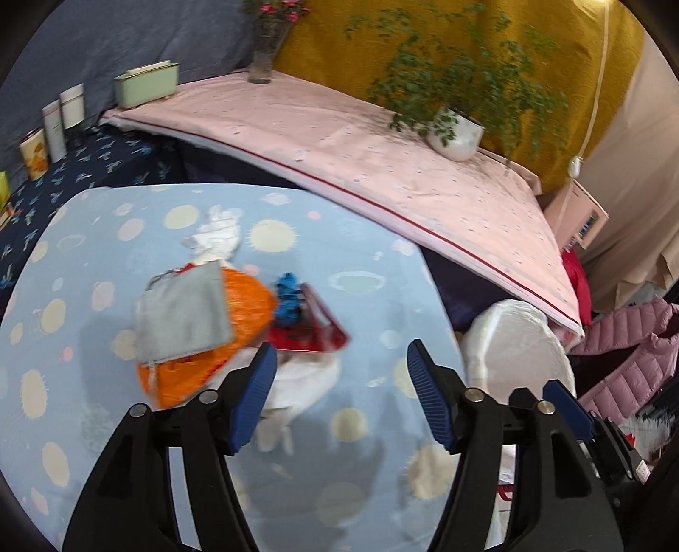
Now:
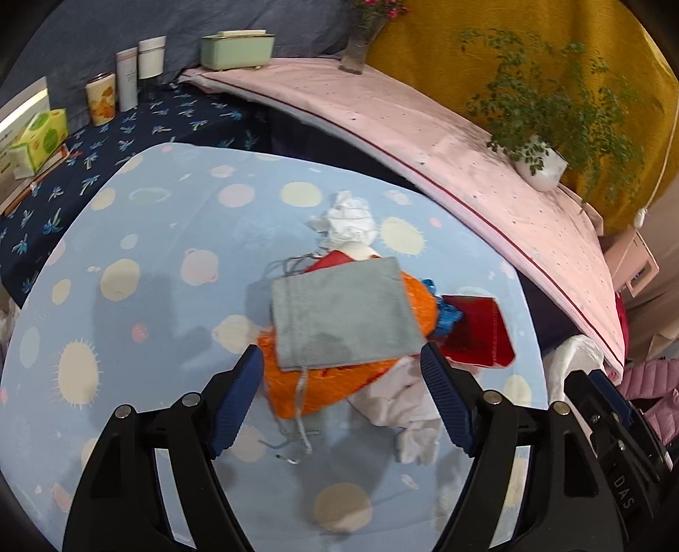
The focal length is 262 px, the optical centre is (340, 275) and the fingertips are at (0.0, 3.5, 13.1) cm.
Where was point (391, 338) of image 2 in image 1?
[209, 331]
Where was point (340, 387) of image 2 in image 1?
[189, 378]
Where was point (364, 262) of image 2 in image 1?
[195, 269]
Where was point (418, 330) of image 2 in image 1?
[228, 322]
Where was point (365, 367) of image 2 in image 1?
[203, 359]
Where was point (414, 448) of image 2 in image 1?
[270, 436]
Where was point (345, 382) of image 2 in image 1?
[191, 374]
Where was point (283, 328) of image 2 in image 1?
[139, 334]
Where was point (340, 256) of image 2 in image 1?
[189, 267]
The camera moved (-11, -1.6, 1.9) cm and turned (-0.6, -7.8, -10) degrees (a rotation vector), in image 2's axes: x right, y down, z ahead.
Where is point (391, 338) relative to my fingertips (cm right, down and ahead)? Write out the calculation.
In image 1: (209, 331)
Lens distortion: too large to triangulate
Estimated depth ≈ 16.2 cm
Right of the camera ≈ 3.3 cm
Down from the camera ≈ 4.0 cm
Offset = (right, down, depth) - fingertips = (3.3, 4.0, 16.2) - (0.0, 3.5, 13.1) = (3.3, 0.5, 3.1) cm
Is that point where the fingertips would close? no
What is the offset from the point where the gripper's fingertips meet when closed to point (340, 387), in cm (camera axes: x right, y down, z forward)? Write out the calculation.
In image 1: (189, 378)
Lens distortion: too large to triangulate
Estimated depth ≈ 16.9 cm
Right of the camera ≈ 0.0 cm
Down from the camera ≈ 7.7 cm
Offset = (right, down, depth) - fingertips = (0.0, 7.7, 16.9) - (0.0, 3.5, 13.1) = (0.0, 4.2, 3.8) cm
Is that point where the fingertips would close? no
